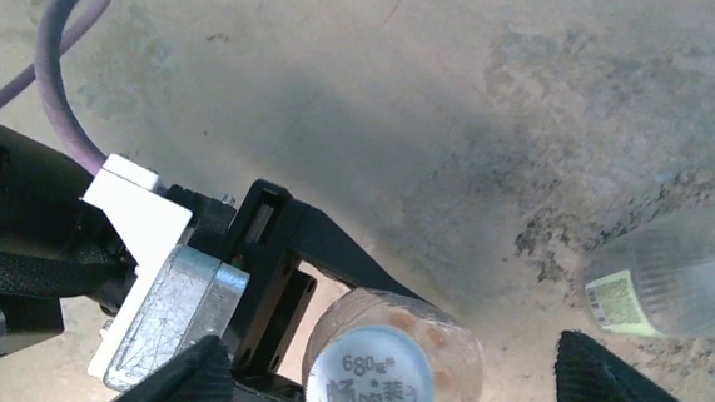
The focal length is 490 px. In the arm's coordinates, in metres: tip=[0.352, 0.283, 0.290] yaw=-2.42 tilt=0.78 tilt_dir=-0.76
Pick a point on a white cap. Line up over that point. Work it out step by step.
White cap: pixel (371, 395)
Where the gripper would land: (399, 357)
Error right in the image ≈ -0.007 m
Error up in the image ≈ -0.008 m
Image right, in the arm's axes = (cos(yaw), sin(yaw)) = (cos(-2.42), sin(-2.42)) = (-0.751, -0.661)
Image up, in the arm's axes = (-sin(yaw), cos(yaw)) = (0.661, -0.751)
Move = error right × image right + error up × image up = -0.007 × (-0.751, -0.661) + (-0.008) × (0.661, -0.751) = (0.000, 0.011) m
New position = tip + move = (0.352, 0.283) + (0.000, 0.011) = (0.352, 0.294) m
Length of the move = √(0.000² + 0.011²) = 0.011 m
Already lined up (within 0.02 m)? 0.011 < 0.02, so yes
